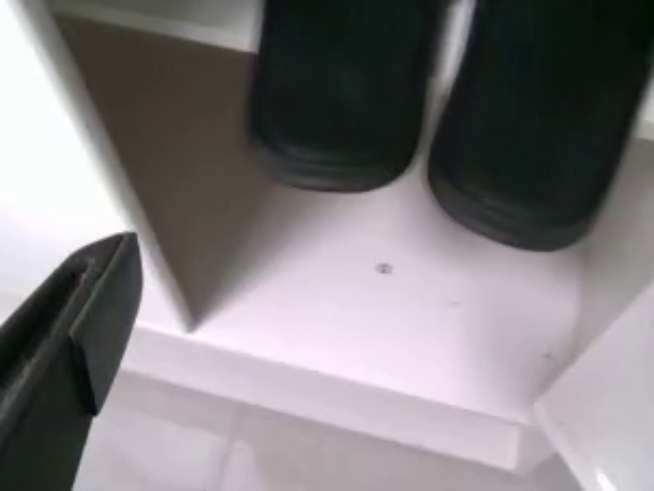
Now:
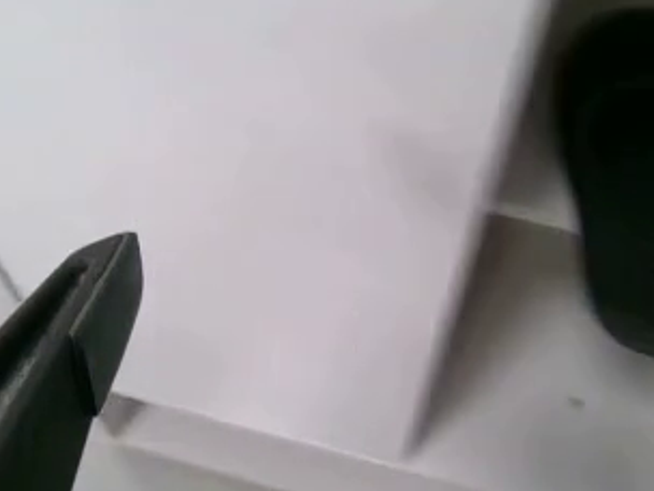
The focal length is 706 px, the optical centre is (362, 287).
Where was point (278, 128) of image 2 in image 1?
out of view
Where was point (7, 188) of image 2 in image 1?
out of view
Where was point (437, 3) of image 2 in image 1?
out of view
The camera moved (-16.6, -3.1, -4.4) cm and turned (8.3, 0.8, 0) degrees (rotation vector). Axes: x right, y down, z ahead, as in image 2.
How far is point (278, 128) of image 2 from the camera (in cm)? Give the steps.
Same point in image 1: out of view, so can't triangulate
Depth by eye: about 27.2 cm
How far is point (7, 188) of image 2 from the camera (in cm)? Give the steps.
Same point in image 1: out of view, so can't triangulate
Depth by eye: about 35.4 cm
